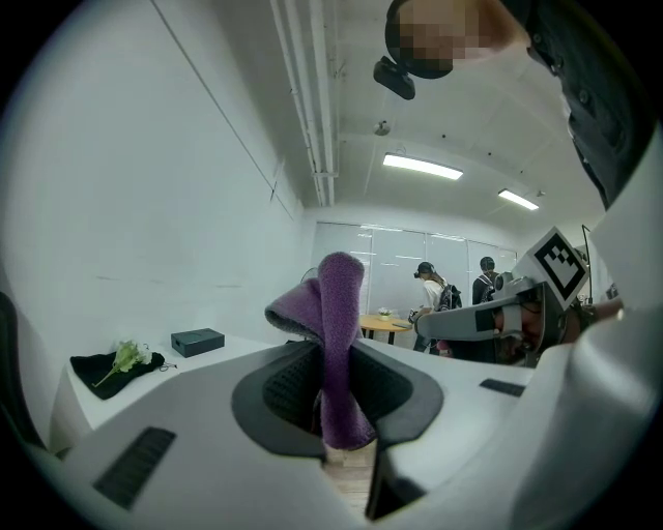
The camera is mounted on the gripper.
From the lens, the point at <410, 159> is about 163.0 cm away.
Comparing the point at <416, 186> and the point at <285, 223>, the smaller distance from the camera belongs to the point at <285, 223>.
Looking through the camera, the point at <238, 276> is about 117.6 cm away.
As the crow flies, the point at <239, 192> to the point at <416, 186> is 320.5 cm.
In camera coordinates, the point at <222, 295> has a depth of 98.0 cm.
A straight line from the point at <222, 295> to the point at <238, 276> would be 23.2 cm long.
